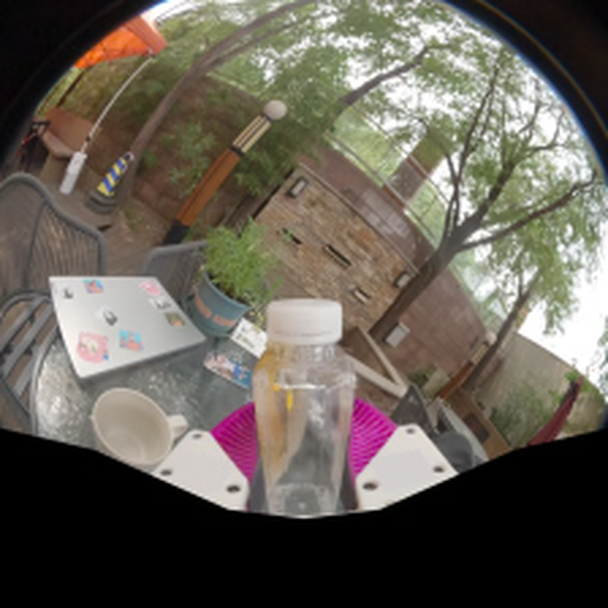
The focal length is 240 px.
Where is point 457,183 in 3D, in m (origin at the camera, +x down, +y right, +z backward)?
(-2.064, 2.623, -3.057)

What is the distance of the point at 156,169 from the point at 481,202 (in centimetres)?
544.3

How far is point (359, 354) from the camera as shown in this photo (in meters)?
3.330

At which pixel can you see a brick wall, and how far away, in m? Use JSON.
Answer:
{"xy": [367, 232], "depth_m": 3.375}

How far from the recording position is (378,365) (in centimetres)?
288.6

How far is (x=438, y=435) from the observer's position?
2.058 feet

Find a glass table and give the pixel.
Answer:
(69, 381)

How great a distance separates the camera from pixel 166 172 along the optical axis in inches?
100.98

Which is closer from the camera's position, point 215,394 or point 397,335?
point 215,394

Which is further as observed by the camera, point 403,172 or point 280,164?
point 403,172

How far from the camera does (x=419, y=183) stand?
3259mm

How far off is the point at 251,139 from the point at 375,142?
84.86 inches

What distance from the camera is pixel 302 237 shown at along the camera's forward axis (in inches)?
128.17

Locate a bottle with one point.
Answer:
(302, 408)

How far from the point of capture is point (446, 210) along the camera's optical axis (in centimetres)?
346.5

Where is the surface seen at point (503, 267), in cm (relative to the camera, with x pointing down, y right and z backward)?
(-80.4, 451.0, -389.4)

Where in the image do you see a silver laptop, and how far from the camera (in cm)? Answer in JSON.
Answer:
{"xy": [123, 318], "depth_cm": 32.7}

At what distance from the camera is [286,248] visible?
128.88 inches

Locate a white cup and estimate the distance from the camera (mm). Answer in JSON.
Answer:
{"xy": [131, 422], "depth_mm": 188}

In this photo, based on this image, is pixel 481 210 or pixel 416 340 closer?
pixel 481 210

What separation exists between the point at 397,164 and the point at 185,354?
3.946 metres

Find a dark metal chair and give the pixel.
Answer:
(50, 210)

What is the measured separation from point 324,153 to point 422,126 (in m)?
2.013
